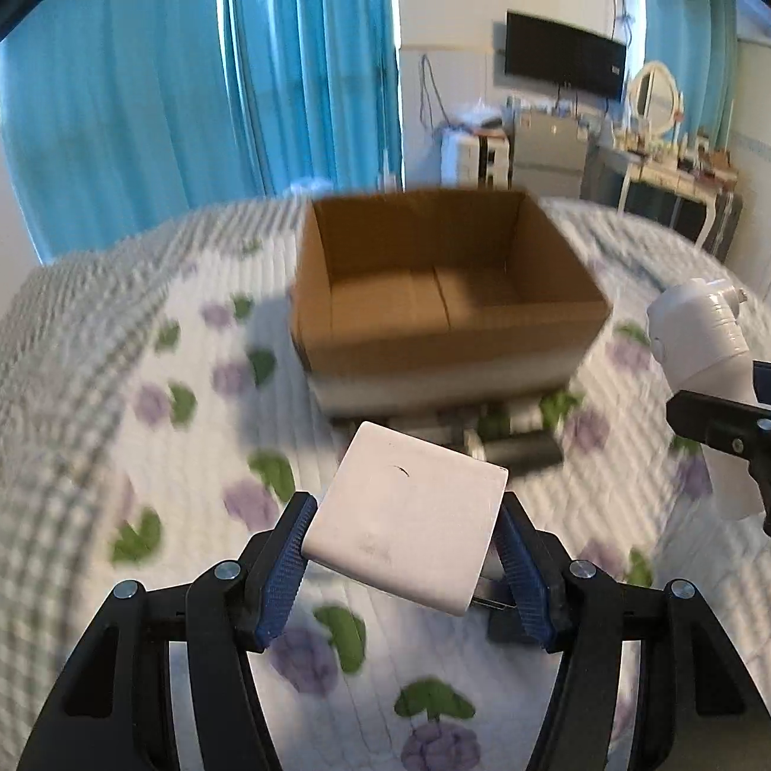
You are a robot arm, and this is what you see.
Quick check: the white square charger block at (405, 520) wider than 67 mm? no
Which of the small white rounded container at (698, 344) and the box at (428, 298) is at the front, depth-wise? the small white rounded container
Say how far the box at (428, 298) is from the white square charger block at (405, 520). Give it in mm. 309 mm
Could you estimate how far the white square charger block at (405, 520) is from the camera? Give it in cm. 9.8 cm
